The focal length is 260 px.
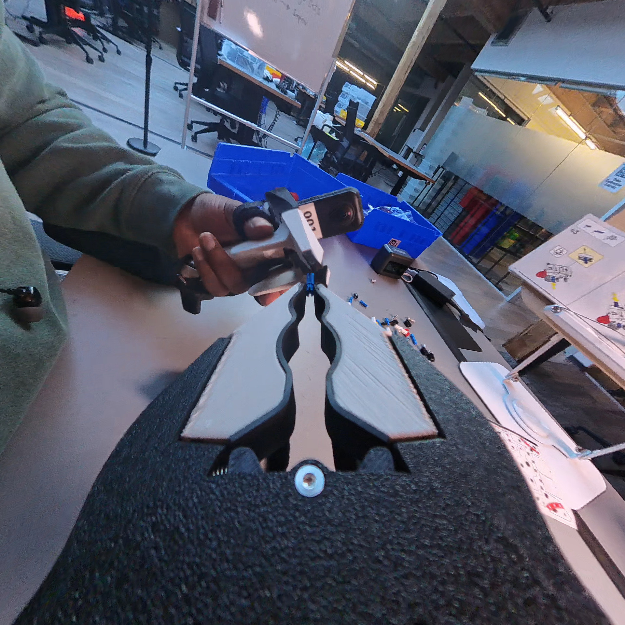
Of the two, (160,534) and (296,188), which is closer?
(160,534)

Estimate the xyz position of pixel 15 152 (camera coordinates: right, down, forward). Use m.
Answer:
(-0.272, -0.146, 0.240)

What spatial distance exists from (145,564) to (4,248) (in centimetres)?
23.4

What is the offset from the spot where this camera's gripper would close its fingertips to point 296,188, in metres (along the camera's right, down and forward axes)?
(-0.044, -0.317, 0.549)

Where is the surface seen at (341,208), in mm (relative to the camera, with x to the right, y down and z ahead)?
(31, -111, 280)

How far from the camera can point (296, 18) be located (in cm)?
178.4

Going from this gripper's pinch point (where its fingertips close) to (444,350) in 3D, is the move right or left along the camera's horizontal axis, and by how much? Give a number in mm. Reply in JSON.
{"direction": "right", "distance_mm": 247}

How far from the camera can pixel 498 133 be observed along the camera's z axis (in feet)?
14.031

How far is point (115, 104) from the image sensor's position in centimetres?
252.8

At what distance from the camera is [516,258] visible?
169.86 inches

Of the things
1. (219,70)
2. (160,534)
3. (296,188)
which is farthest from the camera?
(219,70)

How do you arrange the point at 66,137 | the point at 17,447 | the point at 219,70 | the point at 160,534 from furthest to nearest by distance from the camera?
the point at 219,70 > the point at 66,137 > the point at 17,447 > the point at 160,534

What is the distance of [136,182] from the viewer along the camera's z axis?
26.4cm

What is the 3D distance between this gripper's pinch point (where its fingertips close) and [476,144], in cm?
603.8

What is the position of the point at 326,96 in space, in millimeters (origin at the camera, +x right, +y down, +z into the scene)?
(212, -3236, 3922)

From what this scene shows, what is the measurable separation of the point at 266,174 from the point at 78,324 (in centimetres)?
51.1

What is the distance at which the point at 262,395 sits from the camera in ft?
0.242

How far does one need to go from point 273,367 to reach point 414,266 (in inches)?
30.72

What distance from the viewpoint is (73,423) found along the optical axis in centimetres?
18.7

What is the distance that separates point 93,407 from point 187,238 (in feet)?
0.543

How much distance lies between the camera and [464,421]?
67 millimetres

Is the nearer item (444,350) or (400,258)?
(444,350)

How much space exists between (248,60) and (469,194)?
4200 mm

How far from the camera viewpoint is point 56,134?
25.4 cm

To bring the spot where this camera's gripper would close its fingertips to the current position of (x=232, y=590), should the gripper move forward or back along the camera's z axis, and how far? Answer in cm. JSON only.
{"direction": "back", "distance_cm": 11.3}

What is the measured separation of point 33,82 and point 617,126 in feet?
17.585
